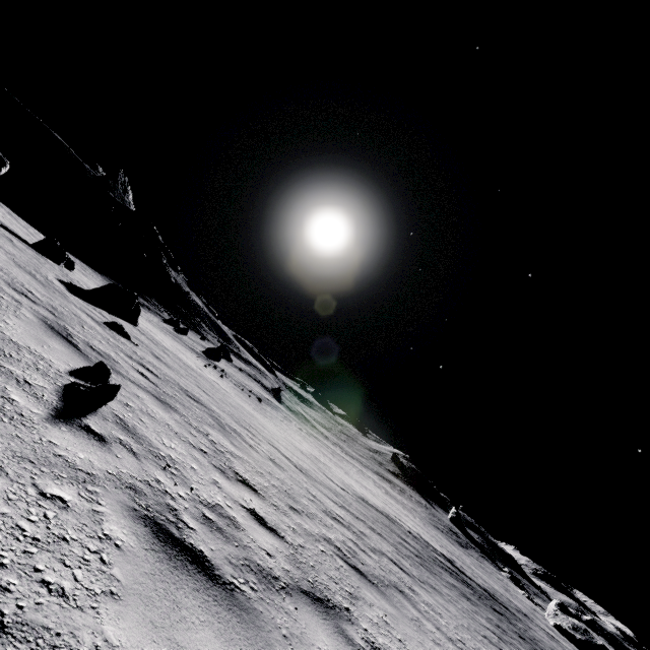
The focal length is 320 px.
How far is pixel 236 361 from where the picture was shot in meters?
51.5

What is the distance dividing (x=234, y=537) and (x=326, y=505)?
251 inches

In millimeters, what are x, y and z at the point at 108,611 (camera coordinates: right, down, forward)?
(-981, 1297, 1470)

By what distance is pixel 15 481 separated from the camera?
1748 mm

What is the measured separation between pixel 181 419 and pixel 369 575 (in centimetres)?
419

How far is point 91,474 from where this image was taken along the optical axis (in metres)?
2.31

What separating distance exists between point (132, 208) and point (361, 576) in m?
84.4

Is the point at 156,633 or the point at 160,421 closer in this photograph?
the point at 156,633

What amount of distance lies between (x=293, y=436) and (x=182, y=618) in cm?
1950

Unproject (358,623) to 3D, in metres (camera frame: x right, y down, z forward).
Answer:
(0.35, 3.15, 3.44)

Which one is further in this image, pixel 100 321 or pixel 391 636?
pixel 100 321

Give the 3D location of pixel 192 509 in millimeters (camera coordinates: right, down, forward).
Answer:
(-1211, 1684, 2969)

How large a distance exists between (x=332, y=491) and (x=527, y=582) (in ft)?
248

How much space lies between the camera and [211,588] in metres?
2.16

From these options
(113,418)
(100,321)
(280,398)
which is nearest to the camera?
(113,418)

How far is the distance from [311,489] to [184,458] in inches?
244

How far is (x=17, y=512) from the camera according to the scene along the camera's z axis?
1.59 meters

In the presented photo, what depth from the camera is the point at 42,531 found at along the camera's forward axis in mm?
1594

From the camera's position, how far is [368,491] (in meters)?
22.1

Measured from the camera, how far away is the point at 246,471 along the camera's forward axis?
5.73 metres

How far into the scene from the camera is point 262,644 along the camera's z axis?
2.04 meters

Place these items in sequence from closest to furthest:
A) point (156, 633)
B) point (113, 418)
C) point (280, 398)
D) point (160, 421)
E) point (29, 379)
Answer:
point (156, 633) < point (29, 379) < point (113, 418) < point (160, 421) < point (280, 398)

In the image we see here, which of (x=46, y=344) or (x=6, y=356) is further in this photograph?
(x=46, y=344)
